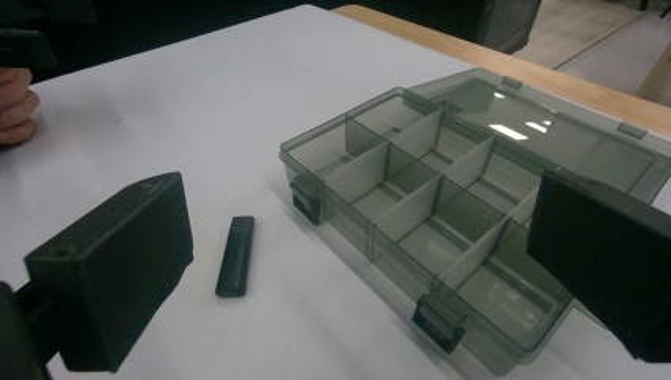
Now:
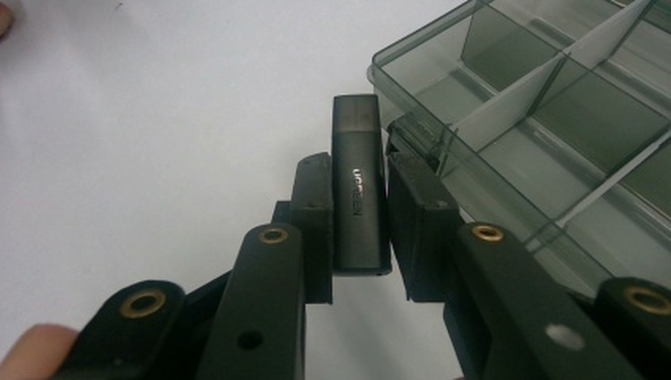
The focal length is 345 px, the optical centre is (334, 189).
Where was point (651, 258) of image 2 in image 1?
[452, 256]
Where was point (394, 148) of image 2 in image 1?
[298, 198]
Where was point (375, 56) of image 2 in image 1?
[282, 145]
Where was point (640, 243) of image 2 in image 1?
[447, 248]
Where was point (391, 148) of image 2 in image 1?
[296, 199]
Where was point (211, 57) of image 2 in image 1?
[182, 151]
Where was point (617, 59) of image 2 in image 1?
[441, 148]
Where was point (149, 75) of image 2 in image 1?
[136, 163]
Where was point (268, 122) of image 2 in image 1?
[219, 190]
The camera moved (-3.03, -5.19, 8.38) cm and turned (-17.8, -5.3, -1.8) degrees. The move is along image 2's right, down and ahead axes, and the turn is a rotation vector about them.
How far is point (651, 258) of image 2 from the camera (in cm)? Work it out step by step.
In image 1: (452, 256)
Lens distortion: small
Corrected for the turn = (452, 256) rotated by (17.8, 5.3, 1.8) degrees = (487, 152)
Parallax in x = 487 - 651 = -164 px
Pixels from centre = 487 - 334 = 153 px
Depth = (focal length × move right - pixels from centre × move ahead) / parallax = (345 × (-3.03) - 153 × 8.38) / (-164) = (-1045.35 - 1282.14) / (-164) = -2327.49 / (-164) = 14.2 cm
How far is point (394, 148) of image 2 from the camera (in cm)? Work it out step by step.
In image 1: (298, 198)
Lens distortion: small
Corrected for the turn = (298, 198) rotated by (17.8, 5.3, 1.8) degrees = (331, 88)
Parallax in x = 331 - 394 = -63 px
Pixels from centre = 331 - 334 = -3 px
Depth = (focal length × move right - pixels from centre × move ahead) / parallax = (345 × (-3.03) - (-3) × 8.38) / (-63) = (-1045.35 - (-25.14)) / (-63) = -1020.21 / (-63) = 16.2 cm
